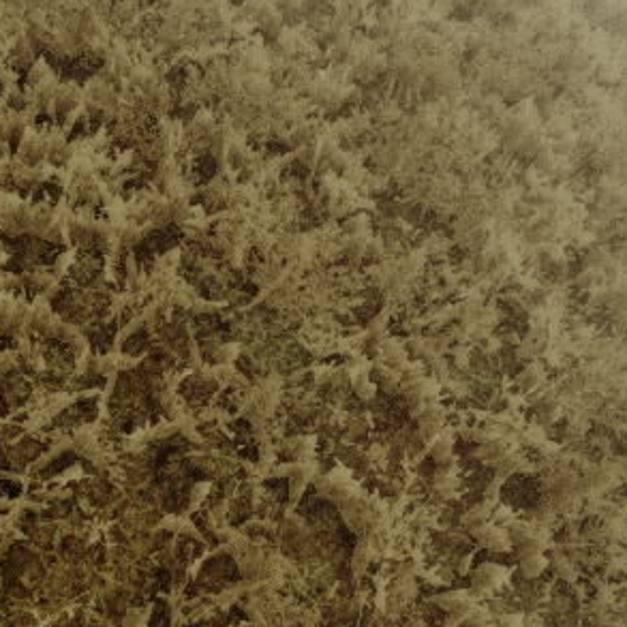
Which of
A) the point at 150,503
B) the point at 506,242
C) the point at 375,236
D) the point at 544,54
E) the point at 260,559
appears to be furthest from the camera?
the point at 544,54

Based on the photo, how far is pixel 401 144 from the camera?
4.30 metres

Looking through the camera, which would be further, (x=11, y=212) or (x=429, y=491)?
(x=429, y=491)

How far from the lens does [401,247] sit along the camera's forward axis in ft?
13.9

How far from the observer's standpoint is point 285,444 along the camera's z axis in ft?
12.2

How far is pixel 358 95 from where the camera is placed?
469cm

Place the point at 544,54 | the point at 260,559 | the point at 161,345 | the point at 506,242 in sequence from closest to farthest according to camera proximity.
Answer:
the point at 260,559 < the point at 161,345 < the point at 506,242 < the point at 544,54

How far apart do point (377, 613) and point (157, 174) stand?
2506 millimetres

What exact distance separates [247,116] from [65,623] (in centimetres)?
269

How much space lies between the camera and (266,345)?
12.9 feet

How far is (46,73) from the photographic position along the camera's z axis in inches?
149

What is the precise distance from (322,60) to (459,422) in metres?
2.65

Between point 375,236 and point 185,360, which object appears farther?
point 375,236

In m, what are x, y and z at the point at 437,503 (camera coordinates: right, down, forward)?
(0.68, 0.97, 3.93)

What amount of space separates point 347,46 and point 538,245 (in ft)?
6.39

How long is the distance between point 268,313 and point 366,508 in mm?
1160

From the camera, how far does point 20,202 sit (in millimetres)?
3512

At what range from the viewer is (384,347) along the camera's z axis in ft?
12.9

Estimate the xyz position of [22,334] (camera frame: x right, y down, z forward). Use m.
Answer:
(-1.43, 0.07, 3.56)

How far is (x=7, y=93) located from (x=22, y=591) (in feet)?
8.11

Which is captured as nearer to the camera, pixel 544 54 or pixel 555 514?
pixel 555 514

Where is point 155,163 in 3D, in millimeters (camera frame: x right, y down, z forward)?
(-962, -933, 4132)

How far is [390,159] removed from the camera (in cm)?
444
